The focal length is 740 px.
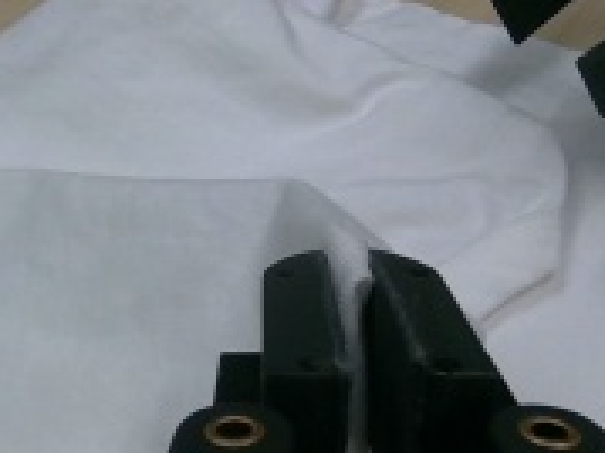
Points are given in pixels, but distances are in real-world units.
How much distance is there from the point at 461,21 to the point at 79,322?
0.641 feet

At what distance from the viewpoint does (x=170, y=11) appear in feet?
0.743

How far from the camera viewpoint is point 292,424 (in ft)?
0.229

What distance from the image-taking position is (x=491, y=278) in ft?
0.614

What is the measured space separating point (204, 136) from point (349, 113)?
1.87 inches

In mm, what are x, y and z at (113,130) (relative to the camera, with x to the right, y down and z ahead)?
(-59, -30, 229)

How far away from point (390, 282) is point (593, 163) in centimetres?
15.0

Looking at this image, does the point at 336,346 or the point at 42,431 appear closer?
the point at 336,346

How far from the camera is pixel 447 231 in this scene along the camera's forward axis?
0.658 ft

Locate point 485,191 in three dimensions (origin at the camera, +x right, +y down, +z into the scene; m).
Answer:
(0.052, -0.010, 0.213)

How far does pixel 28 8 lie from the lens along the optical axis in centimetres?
30.0

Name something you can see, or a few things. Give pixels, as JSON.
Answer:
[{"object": "white shirt", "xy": [76, 234]}]

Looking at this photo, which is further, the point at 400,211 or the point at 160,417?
the point at 400,211

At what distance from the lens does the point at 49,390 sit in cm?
14.9

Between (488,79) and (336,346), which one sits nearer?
(336,346)

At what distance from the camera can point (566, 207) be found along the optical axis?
208 mm

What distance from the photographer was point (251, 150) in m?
0.227
